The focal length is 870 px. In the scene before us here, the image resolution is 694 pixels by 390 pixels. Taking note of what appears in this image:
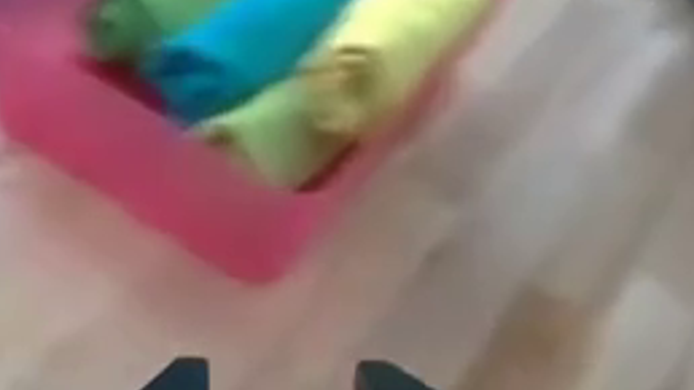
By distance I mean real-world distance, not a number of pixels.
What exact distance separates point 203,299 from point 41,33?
0.511 feet

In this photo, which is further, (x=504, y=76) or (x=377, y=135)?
(x=504, y=76)

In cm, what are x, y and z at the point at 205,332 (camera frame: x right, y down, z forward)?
(-5.9, 5.7, 35.4)

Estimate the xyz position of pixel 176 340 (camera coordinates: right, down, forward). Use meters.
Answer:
(-0.070, 0.059, 0.346)

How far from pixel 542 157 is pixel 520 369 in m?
0.149

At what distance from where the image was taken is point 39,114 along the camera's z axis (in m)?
0.377

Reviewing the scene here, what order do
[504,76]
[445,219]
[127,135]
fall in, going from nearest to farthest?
[127,135] → [445,219] → [504,76]

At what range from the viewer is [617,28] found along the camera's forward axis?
2.021 ft

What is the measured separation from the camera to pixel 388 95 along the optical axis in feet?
1.274

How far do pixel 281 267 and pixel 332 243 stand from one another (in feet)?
0.128

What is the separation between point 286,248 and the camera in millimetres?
367

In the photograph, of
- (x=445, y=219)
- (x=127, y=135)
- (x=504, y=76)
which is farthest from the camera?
(x=504, y=76)

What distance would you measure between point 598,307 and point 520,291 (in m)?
0.038

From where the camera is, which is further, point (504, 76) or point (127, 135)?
point (504, 76)

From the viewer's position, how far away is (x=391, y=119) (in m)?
0.398

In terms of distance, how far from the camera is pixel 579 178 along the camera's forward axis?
0.494 meters

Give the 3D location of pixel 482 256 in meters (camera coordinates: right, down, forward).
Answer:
(0.063, 0.030, 0.431)

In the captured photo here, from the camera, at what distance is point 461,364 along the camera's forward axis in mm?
381

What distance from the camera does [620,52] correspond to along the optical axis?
59.5 centimetres

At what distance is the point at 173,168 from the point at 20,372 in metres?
0.103

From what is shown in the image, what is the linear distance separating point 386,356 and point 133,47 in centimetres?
19.6

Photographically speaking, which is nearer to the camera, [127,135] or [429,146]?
[127,135]

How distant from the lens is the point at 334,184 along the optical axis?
1.166ft
